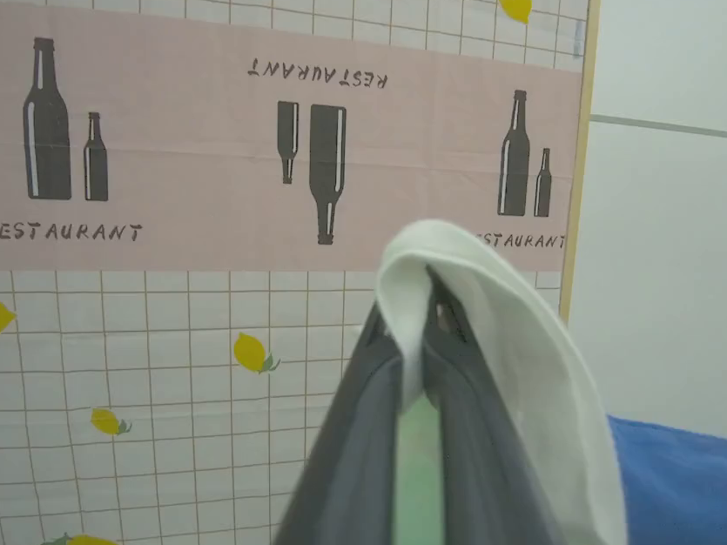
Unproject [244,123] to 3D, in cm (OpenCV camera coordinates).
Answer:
(-14.7, -18.6, 53.0)

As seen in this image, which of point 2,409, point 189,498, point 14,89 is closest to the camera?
point 14,89

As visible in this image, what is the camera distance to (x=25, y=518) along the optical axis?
58.6cm

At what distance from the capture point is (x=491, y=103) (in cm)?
58.0

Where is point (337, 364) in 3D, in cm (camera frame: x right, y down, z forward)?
(-3.6, 12.9, 61.2)

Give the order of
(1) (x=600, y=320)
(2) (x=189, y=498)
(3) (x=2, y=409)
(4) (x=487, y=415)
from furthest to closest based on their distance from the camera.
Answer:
(1) (x=600, y=320) → (2) (x=189, y=498) → (3) (x=2, y=409) → (4) (x=487, y=415)

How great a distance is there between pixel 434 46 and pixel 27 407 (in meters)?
0.699

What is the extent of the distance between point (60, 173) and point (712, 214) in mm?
1186

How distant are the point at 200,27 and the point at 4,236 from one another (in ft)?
1.096

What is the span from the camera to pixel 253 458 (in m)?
0.621

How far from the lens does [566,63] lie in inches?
23.11

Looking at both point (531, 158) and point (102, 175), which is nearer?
point (102, 175)

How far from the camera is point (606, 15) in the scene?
2.395 ft

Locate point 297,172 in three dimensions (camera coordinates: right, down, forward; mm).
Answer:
(-85, -130, 552)

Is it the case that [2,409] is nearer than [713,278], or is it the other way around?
[2,409]

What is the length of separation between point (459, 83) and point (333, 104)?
0.588ft

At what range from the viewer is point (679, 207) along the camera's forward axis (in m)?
0.845

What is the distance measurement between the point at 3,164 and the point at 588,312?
973 millimetres

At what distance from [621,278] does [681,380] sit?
33.4 cm

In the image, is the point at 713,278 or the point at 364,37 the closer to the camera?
the point at 364,37

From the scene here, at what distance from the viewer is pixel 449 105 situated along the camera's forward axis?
570mm

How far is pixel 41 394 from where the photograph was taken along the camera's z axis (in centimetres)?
55.6

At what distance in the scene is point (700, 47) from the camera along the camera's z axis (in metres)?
0.779
